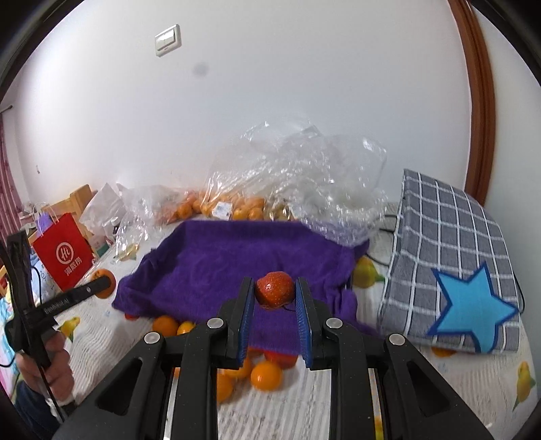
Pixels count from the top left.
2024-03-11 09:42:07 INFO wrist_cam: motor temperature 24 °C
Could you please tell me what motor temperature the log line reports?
The log line reports a motor temperature of 24 °C.

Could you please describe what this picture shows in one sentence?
Two black gripper fingers reach over a white cloth with a small purple print, where round orange objects, a purple container, clear plastic bags and a dark checked item with a blue star are laid out, while a hand holds a black tool at the left.

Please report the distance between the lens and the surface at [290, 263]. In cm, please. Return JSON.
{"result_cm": 32}

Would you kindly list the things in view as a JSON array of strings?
["black gripper fingers", "round orange objects", "purple container", "clear plastic bags", "white cloth with a small purple print", "dark checked item", "blue star", "red item", "hand", "black handheld tool"]

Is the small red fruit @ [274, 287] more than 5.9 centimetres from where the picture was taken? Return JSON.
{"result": true}

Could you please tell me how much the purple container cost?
I'm sorry, but the photo can't show what the purple container cost.

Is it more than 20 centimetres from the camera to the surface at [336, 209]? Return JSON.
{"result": true}

